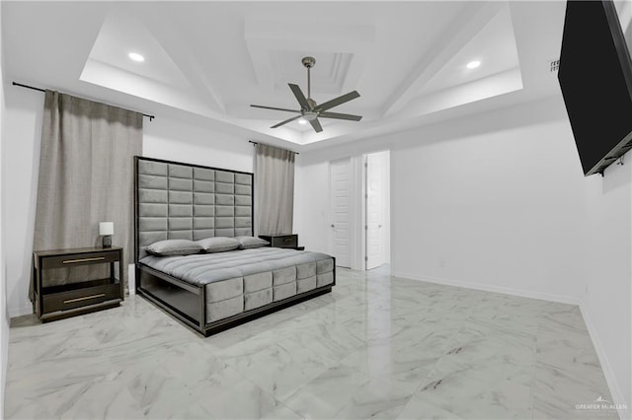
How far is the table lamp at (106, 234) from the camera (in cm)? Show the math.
Edge pixels: (106, 221), (106, 248)
Real span ≈ 32.0 cm
Apparent span = 248 − 221 = 27 px
Focal length ≈ 280 px
Depth = focal length × real span ÷ apparent span = 280 × 32.0 ÷ 27 = 331.9 cm
